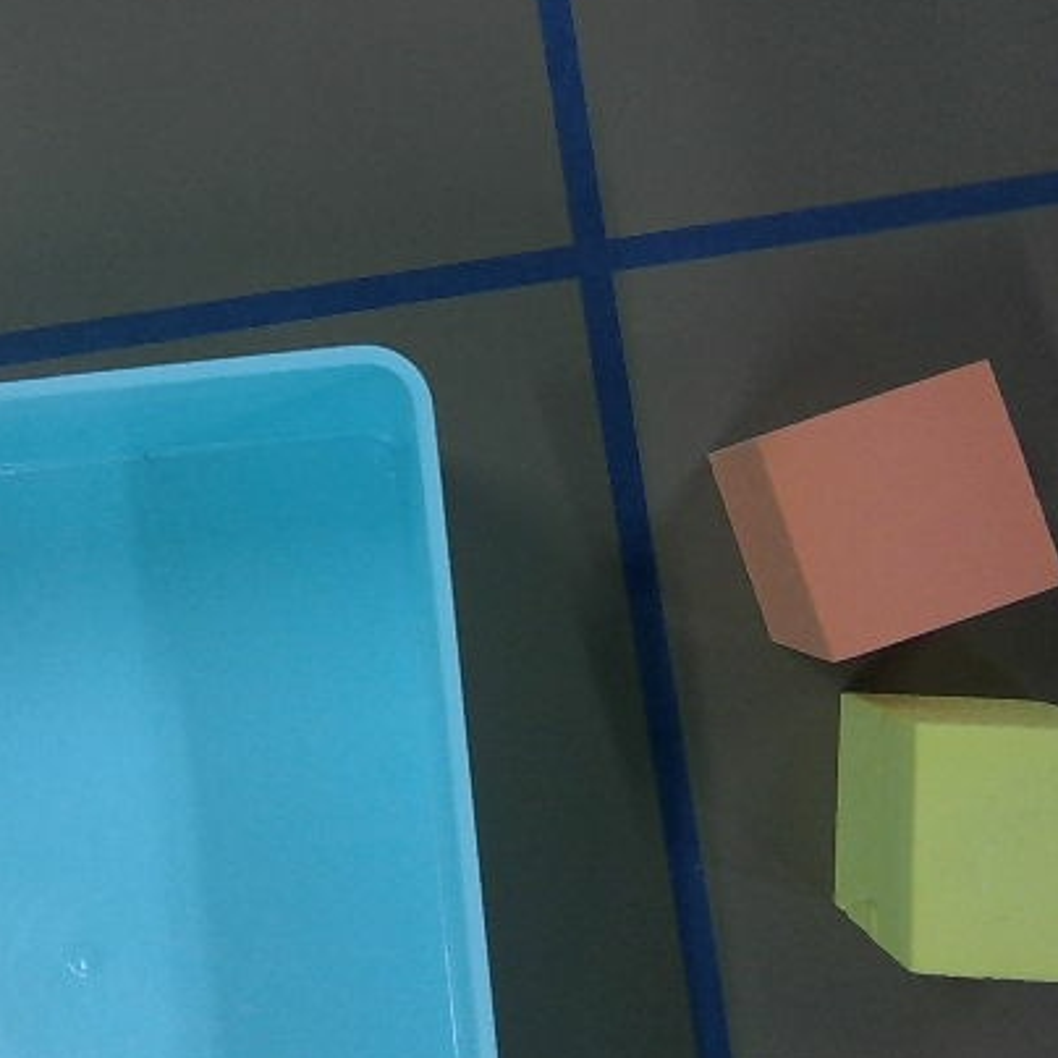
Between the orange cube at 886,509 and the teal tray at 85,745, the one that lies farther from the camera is the teal tray.
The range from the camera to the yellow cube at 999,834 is 31.2 centimetres.
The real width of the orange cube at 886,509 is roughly 7.8 centimetres.
